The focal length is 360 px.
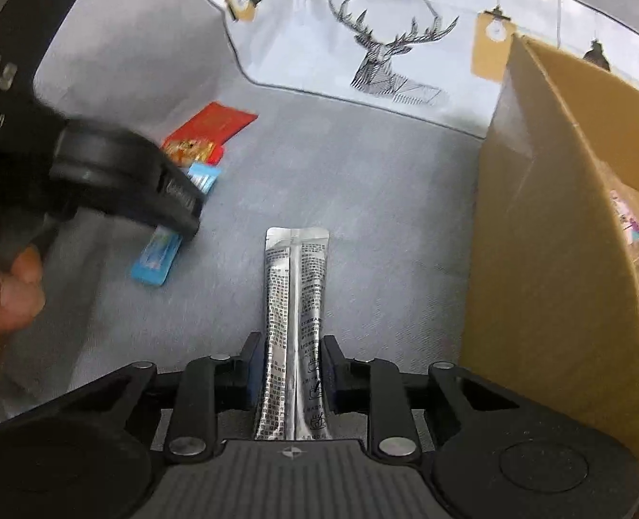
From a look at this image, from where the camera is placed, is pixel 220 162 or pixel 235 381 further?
pixel 220 162

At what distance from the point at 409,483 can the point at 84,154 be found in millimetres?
118

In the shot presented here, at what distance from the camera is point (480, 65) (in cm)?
39.5

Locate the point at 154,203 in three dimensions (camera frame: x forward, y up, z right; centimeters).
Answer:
(11.7, 2.0, -5.9)

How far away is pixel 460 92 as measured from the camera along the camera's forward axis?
0.391m

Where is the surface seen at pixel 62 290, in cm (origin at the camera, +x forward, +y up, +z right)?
(19.9, -2.2, -17.7)

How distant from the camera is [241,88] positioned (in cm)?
37.6

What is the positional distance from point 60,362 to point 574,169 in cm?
28.0

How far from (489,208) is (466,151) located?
12.8cm

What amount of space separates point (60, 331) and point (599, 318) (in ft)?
0.876

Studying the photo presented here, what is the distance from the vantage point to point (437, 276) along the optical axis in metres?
0.227

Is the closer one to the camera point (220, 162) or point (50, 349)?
point (50, 349)

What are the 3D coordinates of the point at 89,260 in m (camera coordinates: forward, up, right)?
(0.218, -0.001, -0.165)

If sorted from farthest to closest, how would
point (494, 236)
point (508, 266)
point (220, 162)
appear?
1. point (220, 162)
2. point (494, 236)
3. point (508, 266)

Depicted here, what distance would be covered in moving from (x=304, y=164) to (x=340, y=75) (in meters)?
0.193

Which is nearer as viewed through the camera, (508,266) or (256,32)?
(508,266)

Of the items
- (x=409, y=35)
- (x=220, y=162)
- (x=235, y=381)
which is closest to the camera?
(x=235, y=381)

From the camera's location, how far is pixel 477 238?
23.6cm

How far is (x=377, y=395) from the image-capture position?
77mm

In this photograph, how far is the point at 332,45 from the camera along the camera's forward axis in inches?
17.14

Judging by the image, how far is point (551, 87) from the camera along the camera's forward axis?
13.7cm

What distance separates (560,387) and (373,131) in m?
0.302

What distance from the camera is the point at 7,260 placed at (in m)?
0.094
